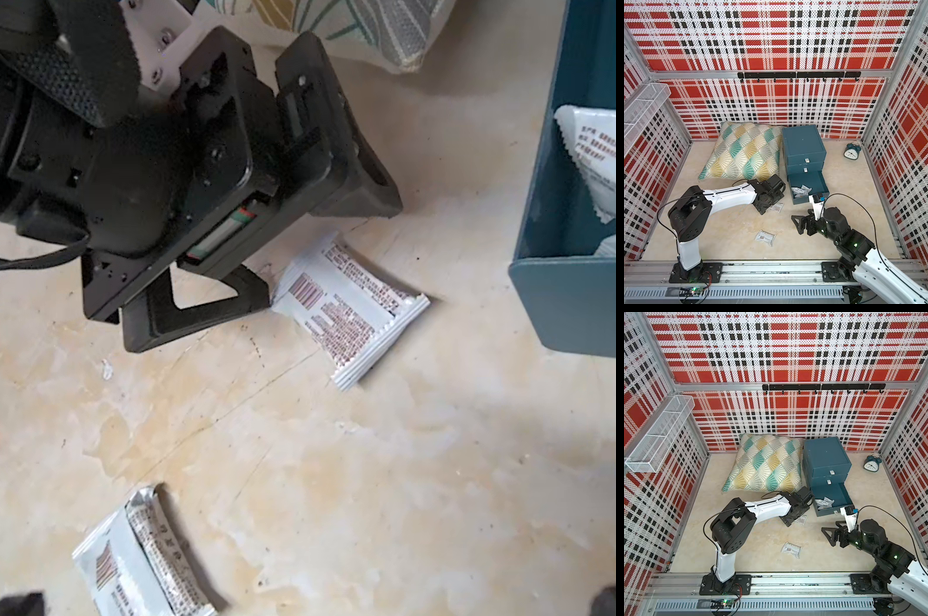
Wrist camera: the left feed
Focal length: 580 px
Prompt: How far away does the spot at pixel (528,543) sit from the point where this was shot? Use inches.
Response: Roughly 8.3 in from the viewpoint.

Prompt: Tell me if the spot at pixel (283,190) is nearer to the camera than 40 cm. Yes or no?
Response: yes

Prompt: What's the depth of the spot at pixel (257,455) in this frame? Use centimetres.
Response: Roughly 28.2 cm from the viewpoint.

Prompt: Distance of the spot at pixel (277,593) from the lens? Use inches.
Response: Somewhere near 9.8 in.

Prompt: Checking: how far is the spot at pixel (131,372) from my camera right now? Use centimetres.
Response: Estimated at 35.0 cm.

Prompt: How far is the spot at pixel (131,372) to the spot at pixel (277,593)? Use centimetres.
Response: approx 15.7 cm

